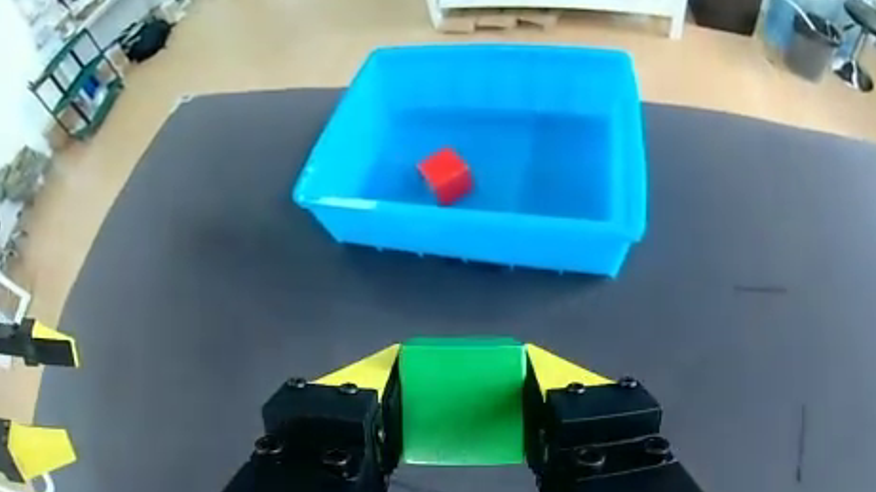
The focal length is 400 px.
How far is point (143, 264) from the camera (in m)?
0.328
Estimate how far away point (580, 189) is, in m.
0.310
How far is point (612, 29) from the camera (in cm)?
159.2
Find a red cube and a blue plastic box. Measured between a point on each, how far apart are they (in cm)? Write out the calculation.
Red cube: at (445, 171), depth ≈ 29.9 cm
Blue plastic box: at (542, 120), depth ≈ 35.5 cm
Gap in the image plane ≈ 9.7 cm
Depth gap = 35.5 - 29.9 = 5.6 cm
Distance = √(gap in the image plane² + depth gap²) = √(9.7² + 5.6²) = 11.2 cm
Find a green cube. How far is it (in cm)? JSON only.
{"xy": [462, 382], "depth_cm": 9.4}
